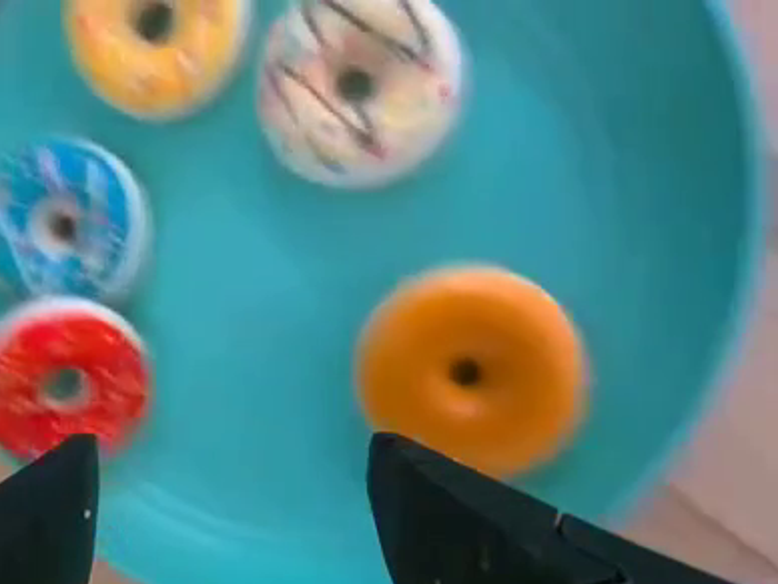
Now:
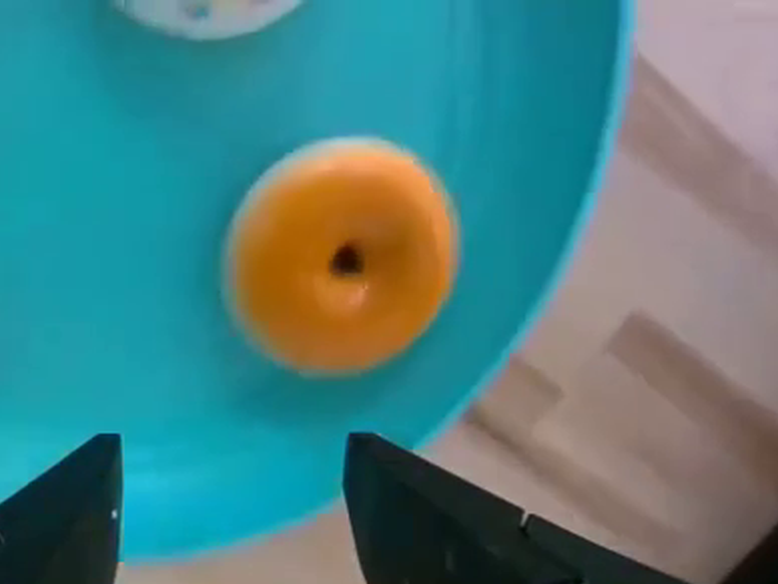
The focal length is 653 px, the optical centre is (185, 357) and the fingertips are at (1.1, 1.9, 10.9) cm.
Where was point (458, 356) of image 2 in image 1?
[590, 482]
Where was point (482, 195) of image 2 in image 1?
[619, 338]
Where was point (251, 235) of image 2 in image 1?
[366, 343]
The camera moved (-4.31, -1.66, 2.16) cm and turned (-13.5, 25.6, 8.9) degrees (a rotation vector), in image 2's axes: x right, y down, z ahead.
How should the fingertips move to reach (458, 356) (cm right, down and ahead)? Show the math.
In image 1: (590, 482)
Lens distortion: small
Without the rotation = (590, 482) rotated by (13.5, -25.6, -8.9) degrees = (255, 285)
Shift in x = 255 - 458 = -203 px
Pixels from centre = 255 - 185 = 70 px
Depth = (focal length * move right - pixels from centre * move ahead) / shift = (653 * (-4.31) - 70 * 2.16) / (-203) = (-2814.43 - 151.2) / (-203) = -2965.63 / (-203) = 14.6 cm
Right of the camera = (x - centre x) * depth / focal length = (458 - 185) * 14.6 / 653 = 6.1 cm
Down from the camera = (y - centre y) * depth / focal length = (356 - 357) * 14.6 / 653 = 0.0 cm
From the fingertips = (right, down, depth) - fingertips = (6.1, 0.0, 14.6) - (1.1, 1.9, 10.9) = (5.0, -1.9, 3.7) cm
Would closing now pinch that exact spot? no
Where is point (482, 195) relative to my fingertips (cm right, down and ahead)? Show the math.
In image 1: (619, 338)
Lens distortion: small
Without the rotation = (619, 338) rotated by (13.5, -25.6, -8.9) degrees = (268, 156)
Shift in x = 268 - 482 = -214 px
Pixels from centre = 268 - 185 = 83 px
Depth = (focal length * move right - pixels from centre * move ahead) / shift = (653 * (-4.31) - 83 * 2.16) / (-214) = (-2814.43 - 179.28) / (-214) = -2993.71 / (-214) = 14.0 cm
Right of the camera = (x - centre x) * depth / focal length = (482 - 185) * 14.0 / 653 = 6.4 cm
Down from the camera = (y - centre y) * depth / focal length = (195 - 357) * 14.0 / 653 = -3.5 cm
From the fingertips = (right, down, depth) - fingertips = (6.4, -3.5, 14.0) - (1.1, 1.9, 10.9) = (5.3, -5.4, 3.1) cm
Would closing now pinch that exact spot? no
